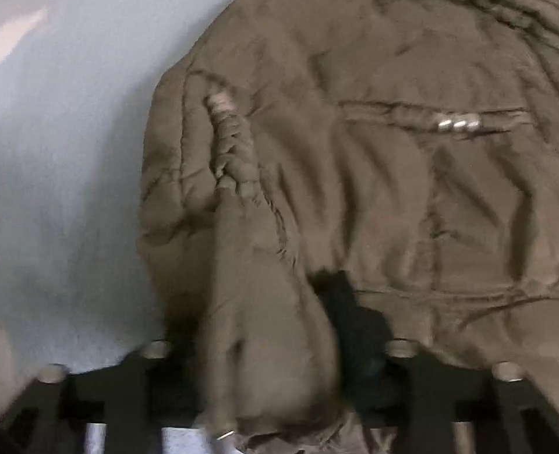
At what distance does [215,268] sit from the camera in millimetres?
98

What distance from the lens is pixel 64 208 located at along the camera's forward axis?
0.510 feet

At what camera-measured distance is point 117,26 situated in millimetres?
242

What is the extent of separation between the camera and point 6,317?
125 millimetres

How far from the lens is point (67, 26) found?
0.242 meters

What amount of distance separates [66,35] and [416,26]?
28.1 centimetres

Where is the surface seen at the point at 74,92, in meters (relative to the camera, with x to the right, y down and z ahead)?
(-0.135, -0.085, 0.197)

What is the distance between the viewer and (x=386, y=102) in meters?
0.163

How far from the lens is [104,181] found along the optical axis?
0.544 feet

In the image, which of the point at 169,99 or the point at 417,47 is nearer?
the point at 169,99

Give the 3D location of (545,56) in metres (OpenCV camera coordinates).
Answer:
(0.243, -0.146, 0.232)

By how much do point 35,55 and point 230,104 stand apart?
0.687 feet

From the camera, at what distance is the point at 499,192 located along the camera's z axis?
0.144 m

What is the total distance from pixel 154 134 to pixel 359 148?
0.087 metres

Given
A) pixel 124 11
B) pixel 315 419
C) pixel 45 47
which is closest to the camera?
pixel 315 419

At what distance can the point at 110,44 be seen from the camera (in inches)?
8.93

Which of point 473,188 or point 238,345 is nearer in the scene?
point 238,345

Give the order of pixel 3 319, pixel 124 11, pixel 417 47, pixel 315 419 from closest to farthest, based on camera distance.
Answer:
pixel 315 419, pixel 3 319, pixel 417 47, pixel 124 11

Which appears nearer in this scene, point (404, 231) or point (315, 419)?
point (315, 419)

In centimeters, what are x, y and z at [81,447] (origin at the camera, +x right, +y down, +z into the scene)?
(-4.3, 5.0, 6.0)

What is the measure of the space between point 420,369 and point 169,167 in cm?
10.5

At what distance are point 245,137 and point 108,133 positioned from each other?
0.314 ft

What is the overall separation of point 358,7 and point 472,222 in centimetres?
17.1
